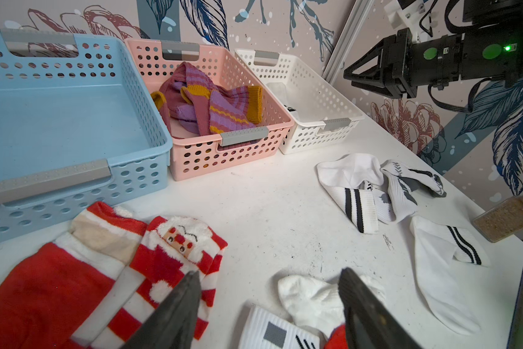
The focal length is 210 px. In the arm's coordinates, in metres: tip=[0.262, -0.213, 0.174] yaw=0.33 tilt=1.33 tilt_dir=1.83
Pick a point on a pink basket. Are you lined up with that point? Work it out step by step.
Pink basket: pixel (199, 157)
Spot straight below the gripper: (218, 347)
Error right in the picture ≈ -0.066 m
Error up in the picture ≈ 0.185 m
Picture right, in the arm's axes = (cos(yaw), sin(yaw)) = (cos(0.33), sin(0.33)) = (0.946, 0.324)
Picture up, in the arm's axes = (-sin(yaw), cos(yaw)) = (-0.324, 0.946)
Move = error right × picture right + error up × picture up = -0.066 × (0.946, 0.324) + 0.185 × (-0.324, 0.946) = (-0.122, 0.154) m
Target = tip + move = (0.262, -0.213) + (-0.122, 0.154) = (0.140, -0.059) m
Distance to move = √((-0.122)² + 0.154²) = 0.196 m
Lined up (within 0.02 m)? 0.196 ≥ 0.02, so no
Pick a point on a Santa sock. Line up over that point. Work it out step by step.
Santa sock: pixel (56, 286)
Spot straight below the gripper: (218, 347)
Error right in the picture ≈ -0.153 m
Error up in the picture ≈ 0.032 m
Picture right, in the arm's axes = (cos(yaw), sin(yaw)) = (cos(0.33), sin(0.33)) = (0.946, 0.324)
Picture up, in the arm's axes = (-sin(yaw), cos(yaw)) = (-0.324, 0.946)
Move = error right × picture right + error up × picture up = -0.153 × (0.946, 0.324) + 0.032 × (-0.324, 0.946) = (-0.155, -0.019) m
Target = tip + move = (0.262, -0.213) + (-0.155, -0.019) = (0.107, -0.232) m
Distance to move = √((-0.155)² + (-0.019)²) = 0.156 m
Already lined up (within 0.02 m)? 0.156 ≥ 0.02, so no
